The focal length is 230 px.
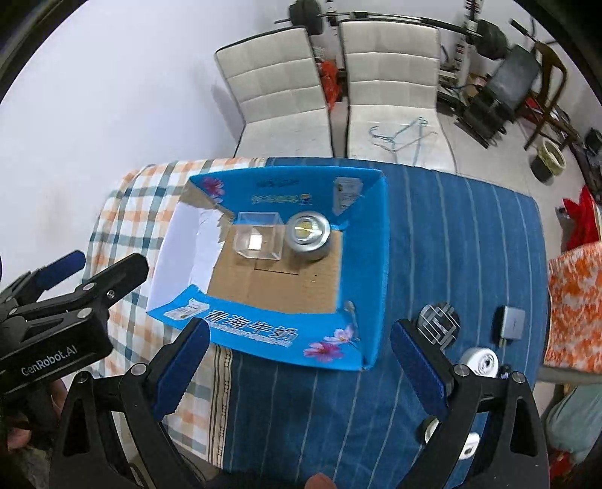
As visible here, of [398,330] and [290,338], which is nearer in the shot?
[398,330]

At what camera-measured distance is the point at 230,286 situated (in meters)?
0.404

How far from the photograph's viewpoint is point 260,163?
1.546 ft

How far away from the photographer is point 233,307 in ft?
1.241

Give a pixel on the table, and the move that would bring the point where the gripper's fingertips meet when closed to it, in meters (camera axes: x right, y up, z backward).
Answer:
[432,233], offset (0.226, 0.075, -0.218)

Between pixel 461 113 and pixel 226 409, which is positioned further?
pixel 461 113

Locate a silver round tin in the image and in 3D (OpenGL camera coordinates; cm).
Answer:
(308,235), at (1.4, 3.0, -33.4)

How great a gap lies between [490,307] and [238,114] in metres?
1.400

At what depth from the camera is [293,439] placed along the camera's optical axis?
1.002 ft

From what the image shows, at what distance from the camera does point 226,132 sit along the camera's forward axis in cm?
107.8

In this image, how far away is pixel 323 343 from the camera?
27.7cm

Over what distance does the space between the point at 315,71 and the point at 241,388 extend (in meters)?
1.053

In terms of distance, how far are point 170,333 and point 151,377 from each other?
0.431 metres

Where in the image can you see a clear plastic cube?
(260,241)

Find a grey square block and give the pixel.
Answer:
(511, 322)

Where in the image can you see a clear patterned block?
[438, 322]

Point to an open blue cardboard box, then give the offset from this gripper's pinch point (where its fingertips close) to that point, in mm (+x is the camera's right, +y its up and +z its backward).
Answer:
(368,245), offset (90, 51, -163)

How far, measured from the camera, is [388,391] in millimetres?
298

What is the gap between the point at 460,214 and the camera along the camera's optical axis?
34.1 centimetres

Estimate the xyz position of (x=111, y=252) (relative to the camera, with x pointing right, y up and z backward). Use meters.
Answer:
(-0.548, 0.011, -0.519)

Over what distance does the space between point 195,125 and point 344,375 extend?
1082 millimetres

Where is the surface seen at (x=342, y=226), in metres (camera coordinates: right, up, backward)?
(0.073, 0.049, -0.376)

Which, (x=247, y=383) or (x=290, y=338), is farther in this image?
(x=247, y=383)
